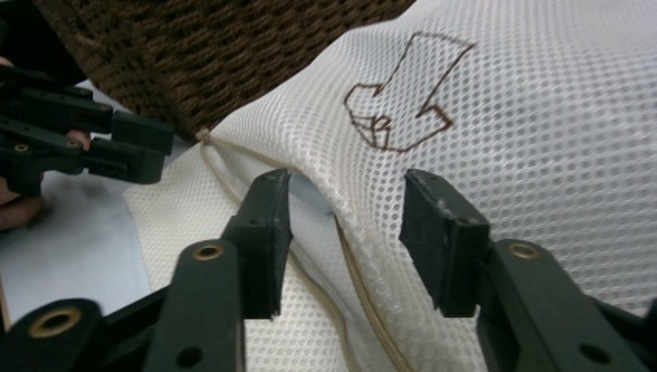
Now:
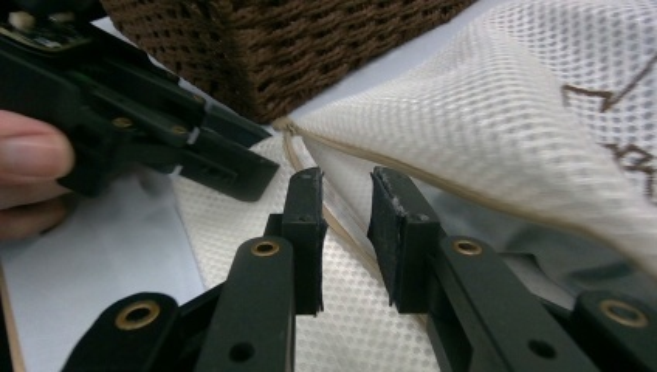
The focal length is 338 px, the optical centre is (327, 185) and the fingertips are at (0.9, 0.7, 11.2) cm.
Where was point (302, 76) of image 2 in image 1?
[219, 91]
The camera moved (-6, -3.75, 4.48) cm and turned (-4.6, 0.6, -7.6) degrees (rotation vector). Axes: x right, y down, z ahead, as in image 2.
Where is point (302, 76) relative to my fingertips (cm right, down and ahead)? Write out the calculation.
Same point in image 1: (219, 91)
Lens distortion: small
Without the rotation = (219, 91) rotated by (4.6, -0.6, 7.6) degrees = (228, 46)
Parallax in x = 228 - 302 = -74 px
Pixels from centre = 228 - 327 = -99 px
Depth = (focal length · move right - pixels from centre · move ahead) / parallax = (338 · (-6) - (-99) · 4.48) / (-74) = (-2028 - (-443.52)) / (-74) = -1584.48 / (-74) = 21.4 cm
Right of the camera = (x - centre x) · depth / focal length = (302 - 327) · 21.4 / 338 = -1.6 cm
Down from the camera = (y - centre y) · depth / focal length = (76 - 185) · 21.4 / 338 = -6.9 cm
From the fingertips = (right, down, depth) - fingertips = (-1.6, -6.9, 21.4) - (0.9, 0.7, 11.2) = (-2.5, -7.6, 10.2) cm
Is that point where the fingertips would close? no
